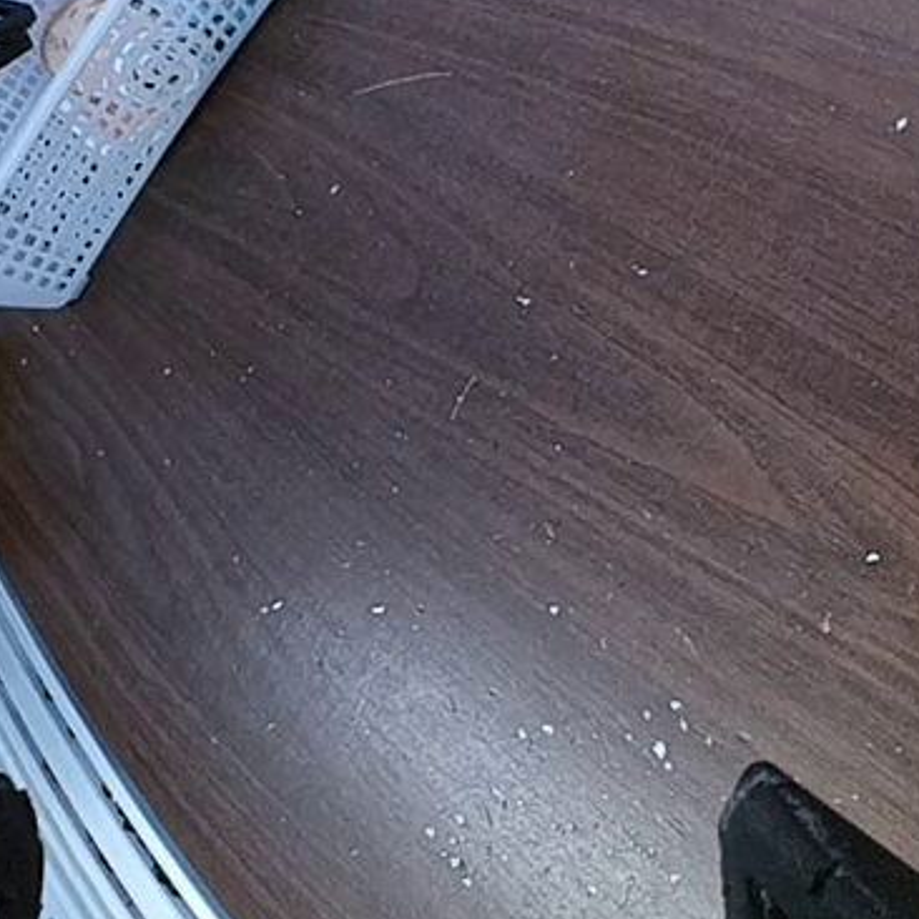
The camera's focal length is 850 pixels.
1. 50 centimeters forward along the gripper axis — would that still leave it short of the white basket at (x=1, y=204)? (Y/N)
N.
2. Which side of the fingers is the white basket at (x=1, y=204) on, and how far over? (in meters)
Left by 0.184 meters.
